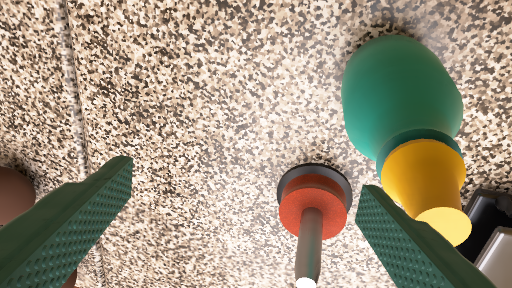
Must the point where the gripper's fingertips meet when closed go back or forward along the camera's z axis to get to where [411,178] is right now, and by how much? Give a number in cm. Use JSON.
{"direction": "forward", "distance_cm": 2.7}

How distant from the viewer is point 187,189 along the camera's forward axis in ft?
1.895

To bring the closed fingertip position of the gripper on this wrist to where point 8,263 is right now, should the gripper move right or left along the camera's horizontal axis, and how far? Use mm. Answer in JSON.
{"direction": "left", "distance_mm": 62}

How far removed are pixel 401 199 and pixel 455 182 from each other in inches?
1.34

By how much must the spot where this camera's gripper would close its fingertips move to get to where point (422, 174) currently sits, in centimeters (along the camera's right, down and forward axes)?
(11.0, -0.7, 2.4)

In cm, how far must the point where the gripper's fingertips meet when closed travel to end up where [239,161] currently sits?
32.6

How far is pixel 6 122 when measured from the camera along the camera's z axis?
0.582 metres

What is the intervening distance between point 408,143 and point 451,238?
0.223ft

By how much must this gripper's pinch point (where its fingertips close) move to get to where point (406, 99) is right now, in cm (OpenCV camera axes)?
(12.6, -6.2, 8.7)

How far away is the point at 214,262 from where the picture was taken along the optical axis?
2.132 feet

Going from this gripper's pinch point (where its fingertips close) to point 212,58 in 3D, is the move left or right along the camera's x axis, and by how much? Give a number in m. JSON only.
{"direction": "left", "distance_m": 0.051}

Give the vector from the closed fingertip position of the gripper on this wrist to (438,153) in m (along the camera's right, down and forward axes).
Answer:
(0.125, -0.020, 0.033)

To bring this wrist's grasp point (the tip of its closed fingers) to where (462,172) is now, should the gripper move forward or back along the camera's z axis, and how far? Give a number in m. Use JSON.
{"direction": "forward", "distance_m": 0.038}

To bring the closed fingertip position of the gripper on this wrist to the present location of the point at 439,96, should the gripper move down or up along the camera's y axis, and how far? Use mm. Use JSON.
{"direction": "up", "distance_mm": 65}

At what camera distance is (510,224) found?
0.476 metres

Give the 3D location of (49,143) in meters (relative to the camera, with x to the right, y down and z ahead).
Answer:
(-0.333, -0.001, 0.586)

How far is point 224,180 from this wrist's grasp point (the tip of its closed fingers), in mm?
352

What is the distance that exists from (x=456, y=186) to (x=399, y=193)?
0.034 metres

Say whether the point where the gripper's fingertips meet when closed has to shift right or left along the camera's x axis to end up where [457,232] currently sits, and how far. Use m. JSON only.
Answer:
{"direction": "right", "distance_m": 0.121}

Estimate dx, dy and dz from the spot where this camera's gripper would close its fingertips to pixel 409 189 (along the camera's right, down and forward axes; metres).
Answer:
(0.102, 0.003, 0.024)
